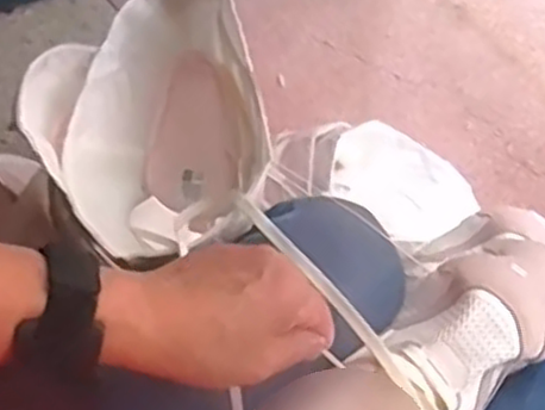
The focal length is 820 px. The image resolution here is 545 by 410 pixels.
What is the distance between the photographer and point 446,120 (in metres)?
0.964

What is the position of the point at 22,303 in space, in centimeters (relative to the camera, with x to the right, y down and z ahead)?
(-10.1, 3.9, 34.7)

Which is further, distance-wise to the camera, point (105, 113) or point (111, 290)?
point (105, 113)

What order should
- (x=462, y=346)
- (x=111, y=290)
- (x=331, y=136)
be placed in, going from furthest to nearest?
(x=331, y=136) → (x=462, y=346) → (x=111, y=290)

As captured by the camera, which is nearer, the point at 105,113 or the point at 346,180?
the point at 105,113

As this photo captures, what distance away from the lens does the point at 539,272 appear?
513 millimetres

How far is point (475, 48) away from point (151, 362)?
74.4 centimetres

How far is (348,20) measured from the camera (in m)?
1.021

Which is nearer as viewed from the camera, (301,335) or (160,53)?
(301,335)

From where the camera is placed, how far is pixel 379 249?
20.24 inches

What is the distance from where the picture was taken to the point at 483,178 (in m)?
0.951

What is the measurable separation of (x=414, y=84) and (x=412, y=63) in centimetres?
3.0

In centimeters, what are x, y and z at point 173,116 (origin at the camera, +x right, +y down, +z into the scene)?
(-7.3, -6.5, 61.2)

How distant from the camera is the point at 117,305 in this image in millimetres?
365

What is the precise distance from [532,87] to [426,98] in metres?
0.136

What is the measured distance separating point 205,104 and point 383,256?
17.6 cm

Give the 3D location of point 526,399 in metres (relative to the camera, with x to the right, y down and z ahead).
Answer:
(0.160, 0.122, 0.514)

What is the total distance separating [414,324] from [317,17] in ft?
1.990

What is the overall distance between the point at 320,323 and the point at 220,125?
202mm

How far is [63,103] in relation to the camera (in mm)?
609

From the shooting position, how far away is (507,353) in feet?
1.559

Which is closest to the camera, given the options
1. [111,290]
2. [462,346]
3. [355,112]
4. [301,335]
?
[111,290]

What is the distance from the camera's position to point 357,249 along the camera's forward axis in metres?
0.509
